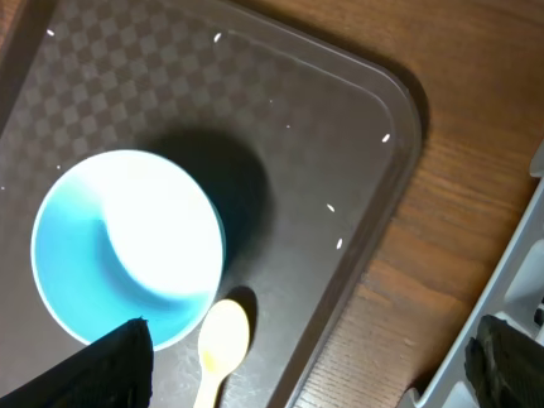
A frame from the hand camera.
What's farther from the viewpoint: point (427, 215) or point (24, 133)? point (24, 133)
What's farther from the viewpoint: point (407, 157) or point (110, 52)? point (110, 52)
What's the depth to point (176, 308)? ~28.7cm
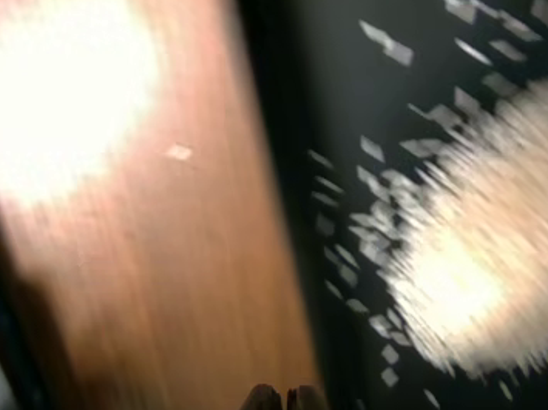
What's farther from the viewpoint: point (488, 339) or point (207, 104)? point (488, 339)
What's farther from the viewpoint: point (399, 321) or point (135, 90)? point (399, 321)
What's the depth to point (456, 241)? ~19.9cm
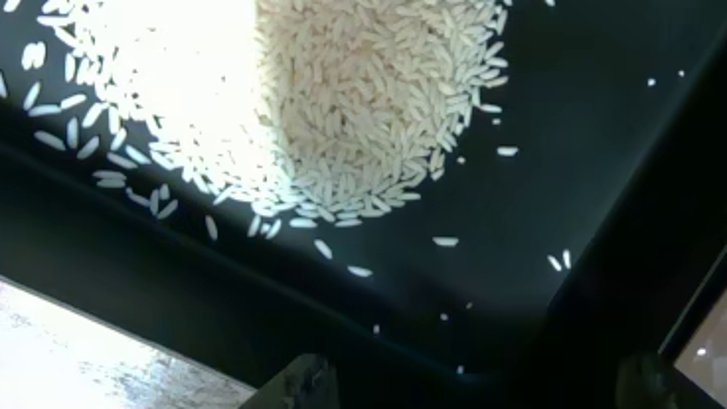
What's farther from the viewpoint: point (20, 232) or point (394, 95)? point (394, 95)
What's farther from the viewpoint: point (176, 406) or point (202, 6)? point (176, 406)
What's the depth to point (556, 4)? ~17.5cm
